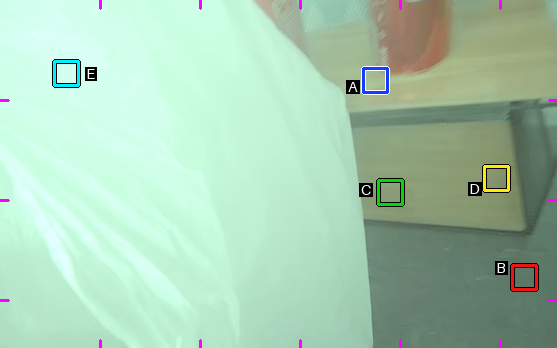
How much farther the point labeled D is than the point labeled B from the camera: six centimetres.
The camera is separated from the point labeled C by forty-five centimetres.
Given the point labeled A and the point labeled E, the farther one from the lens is the point labeled A.
